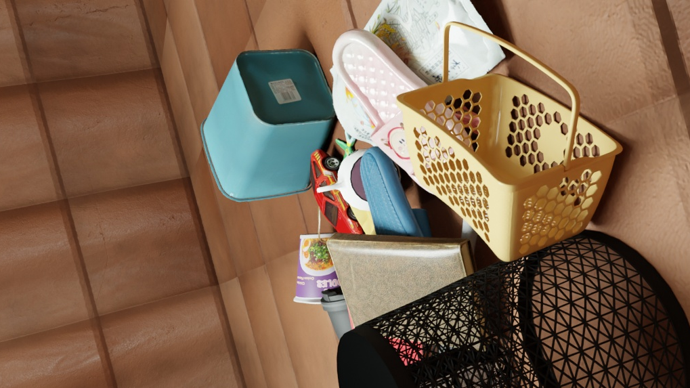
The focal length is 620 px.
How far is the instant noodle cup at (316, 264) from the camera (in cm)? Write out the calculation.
Edges: (322, 233), (315, 304)
Physical span across the view ≈ 13.2 cm
Span in pixels = √((322 − 315)² + (304 − 233)²) = 71 px
Distance = focal length × physical span ÷ span in pixels = 620 × 13.2 ÷ 71 = 115.3 cm
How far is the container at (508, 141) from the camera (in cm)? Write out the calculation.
Edges: (443, 31), (606, 186)
Physical span across the view ≈ 20.1 cm
Span in pixels = √((606 − 443)² + (186 − 31)²) = 225 px
Distance = focal length × physical span ÷ span in pixels = 620 × 20.1 ÷ 225 = 55.4 cm
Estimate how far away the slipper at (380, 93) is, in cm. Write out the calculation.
Edges: (349, 30), (417, 182)
Physical span across the view ≈ 18.8 cm
Span in pixels = √((417 − 349)² + (182 − 30)²) = 167 px
Distance = focal length × physical span ÷ span in pixels = 620 × 18.8 ÷ 167 = 69.8 cm
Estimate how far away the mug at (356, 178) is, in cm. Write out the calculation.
Edges: (318, 193), (377, 147)
Physical span across the view ≈ 10.7 cm
Span in pixels = √((377 − 318)² + (193 − 147)²) = 75 px
Distance = focal length × physical span ÷ span in pixels = 620 × 10.7 ÷ 75 = 88.5 cm
